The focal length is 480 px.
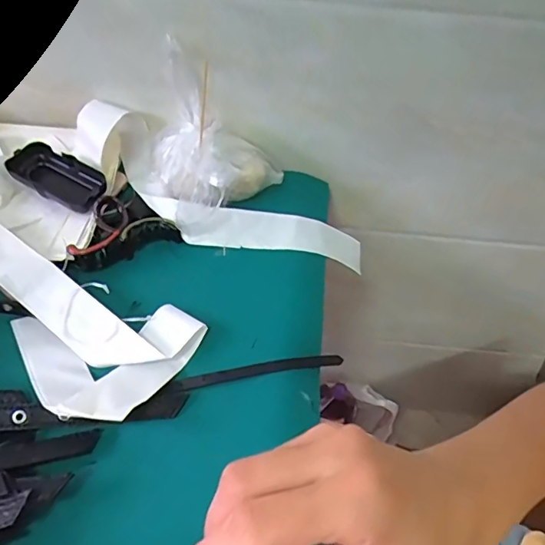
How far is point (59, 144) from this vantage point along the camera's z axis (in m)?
0.568

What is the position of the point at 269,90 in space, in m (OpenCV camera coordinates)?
(-0.004, -0.206, 0.541)

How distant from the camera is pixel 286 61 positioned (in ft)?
1.687

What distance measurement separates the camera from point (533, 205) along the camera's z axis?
2.119 ft

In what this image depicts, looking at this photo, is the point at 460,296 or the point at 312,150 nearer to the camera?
the point at 312,150

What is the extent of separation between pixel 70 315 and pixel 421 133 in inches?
16.29

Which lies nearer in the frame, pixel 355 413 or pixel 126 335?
pixel 126 335

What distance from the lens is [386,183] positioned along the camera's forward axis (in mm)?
615

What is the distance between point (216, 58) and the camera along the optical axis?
1.655 feet

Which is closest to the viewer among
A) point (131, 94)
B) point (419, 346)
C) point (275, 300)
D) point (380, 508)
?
point (380, 508)

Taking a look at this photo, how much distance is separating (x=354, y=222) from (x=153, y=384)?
39.4cm

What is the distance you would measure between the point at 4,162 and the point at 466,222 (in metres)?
0.582

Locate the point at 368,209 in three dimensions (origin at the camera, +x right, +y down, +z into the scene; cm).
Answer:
(13.3, -8.7, 66.2)

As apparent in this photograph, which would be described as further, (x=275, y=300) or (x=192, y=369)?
(x=275, y=300)

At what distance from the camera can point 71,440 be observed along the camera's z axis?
0.374 m

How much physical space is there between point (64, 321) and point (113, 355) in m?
0.058

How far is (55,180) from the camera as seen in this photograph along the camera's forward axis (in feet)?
1.802

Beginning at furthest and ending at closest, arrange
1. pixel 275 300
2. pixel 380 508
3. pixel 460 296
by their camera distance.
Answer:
pixel 460 296
pixel 275 300
pixel 380 508

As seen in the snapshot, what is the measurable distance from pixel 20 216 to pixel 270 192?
0.275m

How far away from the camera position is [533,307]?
83.1 centimetres

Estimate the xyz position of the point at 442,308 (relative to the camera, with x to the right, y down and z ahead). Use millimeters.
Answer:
(302, 63, 848)

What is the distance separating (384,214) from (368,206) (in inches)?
1.05

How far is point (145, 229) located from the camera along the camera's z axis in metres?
0.500
